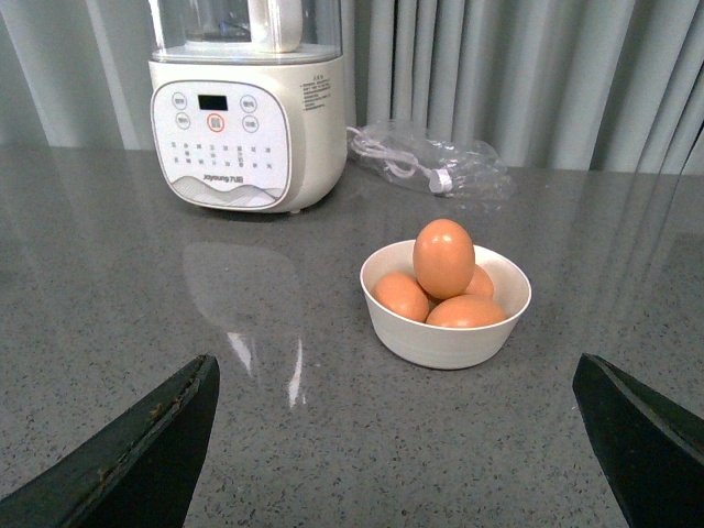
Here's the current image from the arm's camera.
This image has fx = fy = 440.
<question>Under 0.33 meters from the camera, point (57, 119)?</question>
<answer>no</answer>
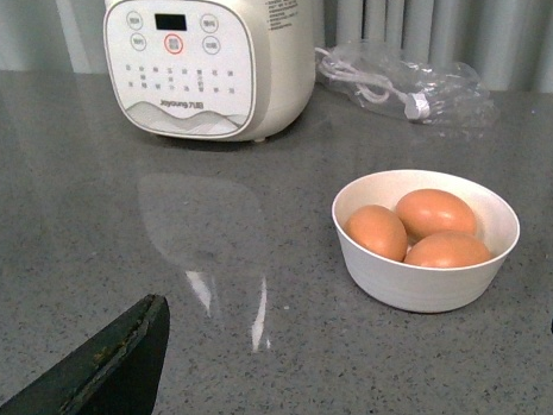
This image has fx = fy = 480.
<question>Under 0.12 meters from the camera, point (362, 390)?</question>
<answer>no</answer>
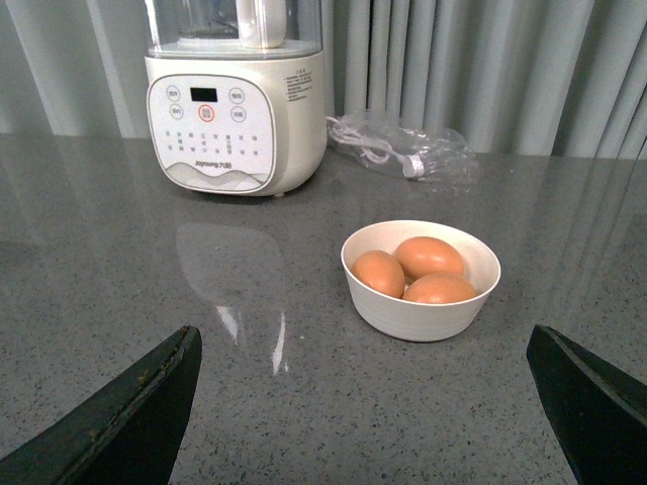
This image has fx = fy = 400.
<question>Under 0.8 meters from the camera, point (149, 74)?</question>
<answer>yes</answer>
